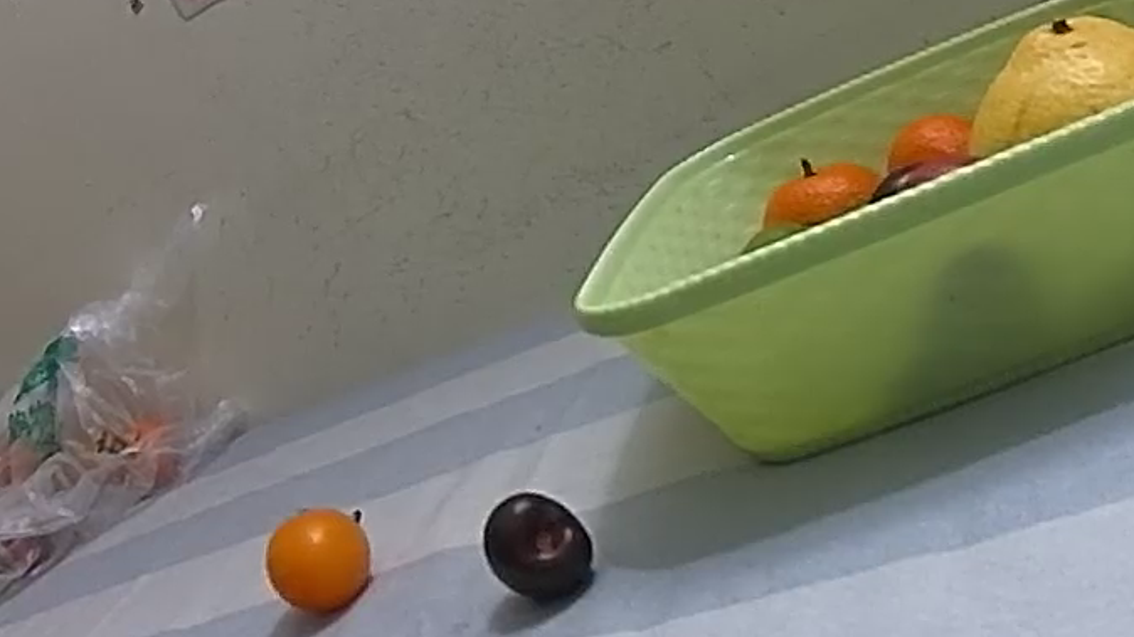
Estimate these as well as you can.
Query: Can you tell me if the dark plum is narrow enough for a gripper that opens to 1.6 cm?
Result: nope
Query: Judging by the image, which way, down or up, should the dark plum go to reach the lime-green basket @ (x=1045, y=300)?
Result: up
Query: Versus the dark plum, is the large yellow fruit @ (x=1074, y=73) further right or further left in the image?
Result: right
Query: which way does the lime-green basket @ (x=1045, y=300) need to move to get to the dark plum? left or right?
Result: left
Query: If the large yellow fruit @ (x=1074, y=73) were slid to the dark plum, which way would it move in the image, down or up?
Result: down
